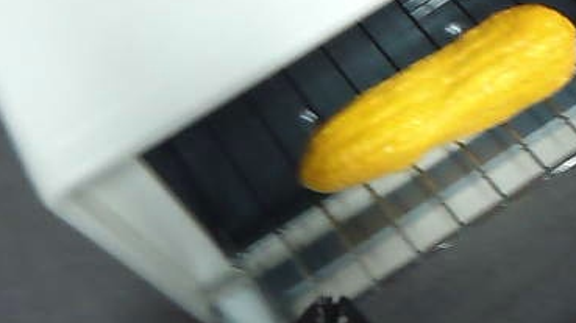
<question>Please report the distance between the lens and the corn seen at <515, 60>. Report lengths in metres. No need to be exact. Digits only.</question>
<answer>0.29</answer>
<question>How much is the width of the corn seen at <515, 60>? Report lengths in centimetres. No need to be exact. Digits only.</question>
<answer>4</answer>
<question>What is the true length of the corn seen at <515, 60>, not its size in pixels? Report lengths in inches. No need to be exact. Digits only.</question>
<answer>5</answer>
